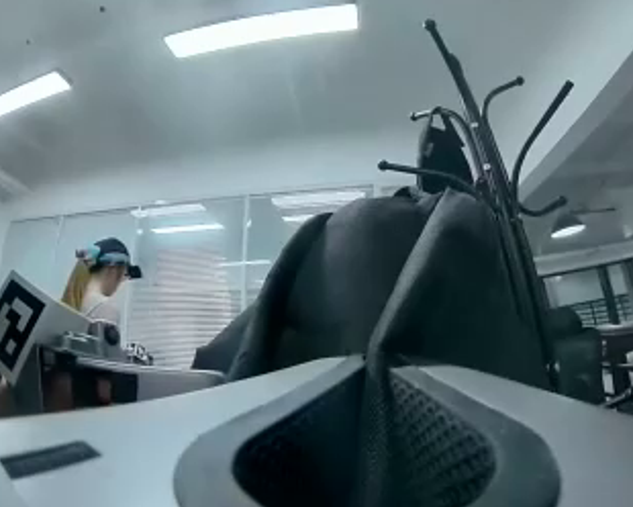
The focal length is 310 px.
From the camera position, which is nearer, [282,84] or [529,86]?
[529,86]

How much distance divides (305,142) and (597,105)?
2.319 metres

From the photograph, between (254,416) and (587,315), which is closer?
(254,416)

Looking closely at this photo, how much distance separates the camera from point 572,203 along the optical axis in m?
3.676

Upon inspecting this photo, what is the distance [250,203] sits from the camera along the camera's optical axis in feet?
8.951

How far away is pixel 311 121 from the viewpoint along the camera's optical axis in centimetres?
275.6

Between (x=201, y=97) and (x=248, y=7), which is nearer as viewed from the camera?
(x=248, y=7)

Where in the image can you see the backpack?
(407, 274)

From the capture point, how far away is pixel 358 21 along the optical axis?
1.490 m

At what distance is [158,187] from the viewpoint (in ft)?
9.745

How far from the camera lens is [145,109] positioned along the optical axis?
2.790 meters

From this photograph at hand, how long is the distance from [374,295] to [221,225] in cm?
275.2

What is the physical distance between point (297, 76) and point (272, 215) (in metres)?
1.225

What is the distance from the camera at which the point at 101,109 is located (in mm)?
2826

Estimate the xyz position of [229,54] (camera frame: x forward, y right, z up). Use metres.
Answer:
(2.312, -0.800, 1.647)

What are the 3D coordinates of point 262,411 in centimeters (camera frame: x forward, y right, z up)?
(8.1, -1.5, -4.2)

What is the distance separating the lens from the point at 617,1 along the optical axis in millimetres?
692

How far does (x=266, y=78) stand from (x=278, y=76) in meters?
0.112
